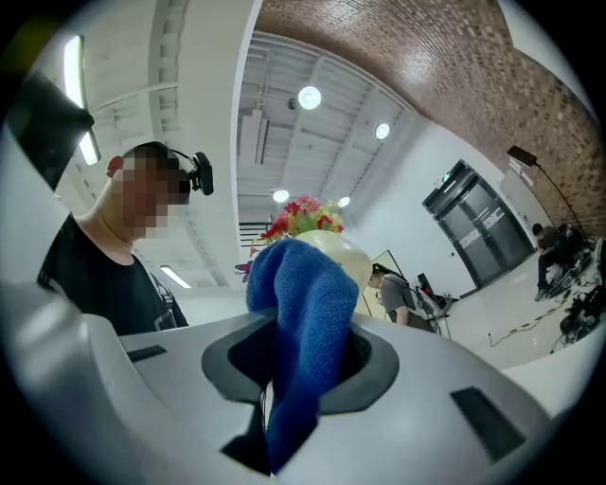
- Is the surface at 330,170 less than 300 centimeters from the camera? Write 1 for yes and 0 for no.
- 0
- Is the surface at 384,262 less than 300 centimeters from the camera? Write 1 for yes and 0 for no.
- 1
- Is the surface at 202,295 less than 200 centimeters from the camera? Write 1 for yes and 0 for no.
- 0
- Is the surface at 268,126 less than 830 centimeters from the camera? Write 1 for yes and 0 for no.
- 1
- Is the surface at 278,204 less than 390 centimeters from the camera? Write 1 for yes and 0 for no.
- 0
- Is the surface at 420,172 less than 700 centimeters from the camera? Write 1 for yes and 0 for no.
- 1
